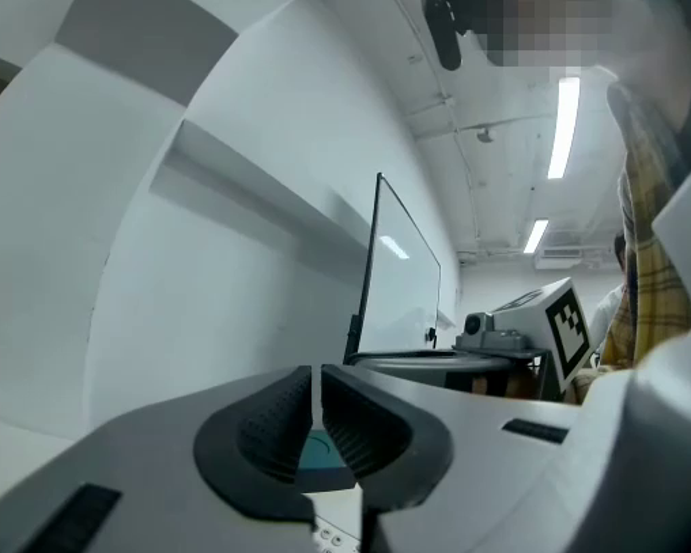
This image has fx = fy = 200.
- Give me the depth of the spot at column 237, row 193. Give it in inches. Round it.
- It's 23 in away.
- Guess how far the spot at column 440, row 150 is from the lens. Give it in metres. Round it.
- Looks like 1.93 m.
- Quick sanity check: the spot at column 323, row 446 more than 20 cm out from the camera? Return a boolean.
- true
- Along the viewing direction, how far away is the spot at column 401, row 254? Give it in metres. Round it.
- About 0.94 m from the camera.
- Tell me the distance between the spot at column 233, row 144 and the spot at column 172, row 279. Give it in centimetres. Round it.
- Close to 39 cm.
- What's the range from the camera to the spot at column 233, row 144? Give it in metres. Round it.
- It's about 0.41 m away.
